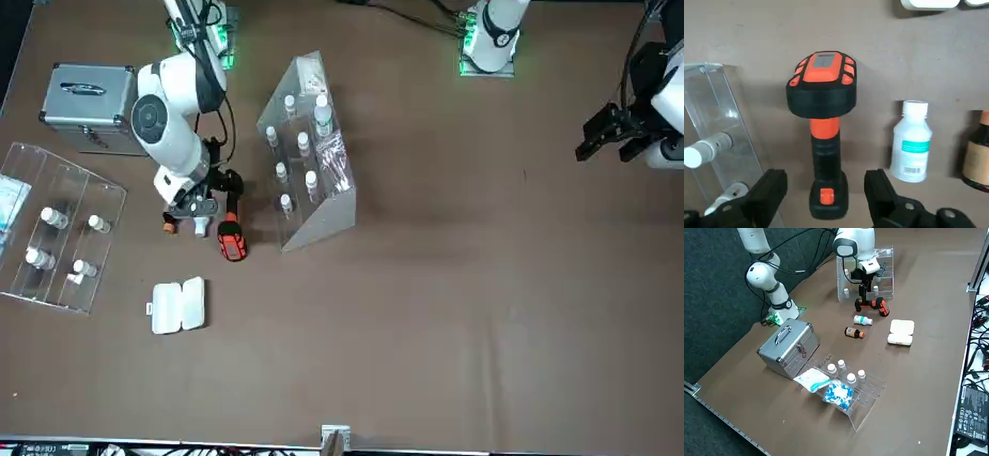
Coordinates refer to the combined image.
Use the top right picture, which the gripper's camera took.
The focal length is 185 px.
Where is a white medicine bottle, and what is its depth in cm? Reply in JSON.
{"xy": [913, 142], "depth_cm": 21.9}
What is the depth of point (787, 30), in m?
0.24
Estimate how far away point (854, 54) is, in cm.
24.0
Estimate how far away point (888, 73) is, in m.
0.24
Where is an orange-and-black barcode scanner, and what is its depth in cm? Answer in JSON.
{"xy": [823, 123], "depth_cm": 18.0}
